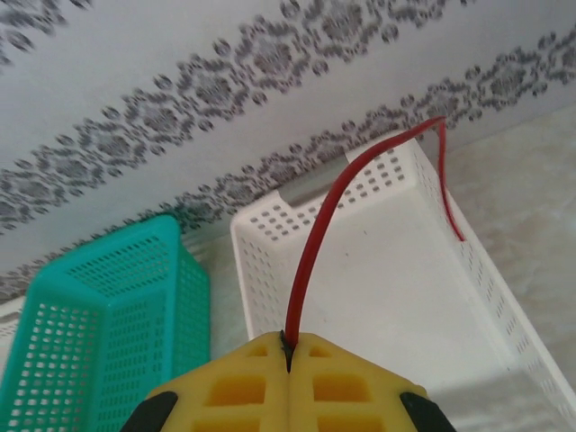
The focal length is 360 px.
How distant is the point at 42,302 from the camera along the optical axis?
1.558 feet

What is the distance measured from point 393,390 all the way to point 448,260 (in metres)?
0.317

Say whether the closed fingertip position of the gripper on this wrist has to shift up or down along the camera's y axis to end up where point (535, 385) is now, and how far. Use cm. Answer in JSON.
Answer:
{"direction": "down", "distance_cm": 9.3}

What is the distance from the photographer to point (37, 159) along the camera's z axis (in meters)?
0.345

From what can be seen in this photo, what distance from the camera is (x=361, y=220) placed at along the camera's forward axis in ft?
1.337

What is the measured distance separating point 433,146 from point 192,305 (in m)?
0.327

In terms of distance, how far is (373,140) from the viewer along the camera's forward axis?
1.201 feet

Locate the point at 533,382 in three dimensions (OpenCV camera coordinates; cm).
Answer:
(19.0, 12.6, 27.1)

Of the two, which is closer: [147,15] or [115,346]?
[147,15]

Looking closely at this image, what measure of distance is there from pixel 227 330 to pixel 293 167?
213 millimetres

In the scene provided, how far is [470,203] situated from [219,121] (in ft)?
0.876

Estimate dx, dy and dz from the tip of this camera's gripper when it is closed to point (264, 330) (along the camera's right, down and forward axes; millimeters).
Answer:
(-24, 71, 246)

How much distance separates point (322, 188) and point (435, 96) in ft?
0.458

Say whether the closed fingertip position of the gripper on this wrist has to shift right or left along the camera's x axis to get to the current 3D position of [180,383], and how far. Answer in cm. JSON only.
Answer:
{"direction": "left", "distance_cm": 2.1}

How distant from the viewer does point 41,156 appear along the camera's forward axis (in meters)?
0.342

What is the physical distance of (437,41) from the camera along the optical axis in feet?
0.942

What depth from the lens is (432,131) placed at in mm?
374

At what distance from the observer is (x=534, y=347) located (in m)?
0.229

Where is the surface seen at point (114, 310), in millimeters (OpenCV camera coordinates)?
(-263, 137, 532)

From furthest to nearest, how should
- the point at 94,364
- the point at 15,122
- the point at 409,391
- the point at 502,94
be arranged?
the point at 94,364 → the point at 502,94 → the point at 15,122 → the point at 409,391

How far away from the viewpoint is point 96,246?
17.64 inches

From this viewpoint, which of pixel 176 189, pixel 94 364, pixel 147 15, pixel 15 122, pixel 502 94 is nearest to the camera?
pixel 147 15

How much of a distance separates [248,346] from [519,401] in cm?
29.7

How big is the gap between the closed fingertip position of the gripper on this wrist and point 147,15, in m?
0.254

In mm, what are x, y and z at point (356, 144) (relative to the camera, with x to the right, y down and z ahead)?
(73, -81, 379)

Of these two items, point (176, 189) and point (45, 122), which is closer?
point (45, 122)

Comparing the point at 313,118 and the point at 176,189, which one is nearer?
the point at 313,118
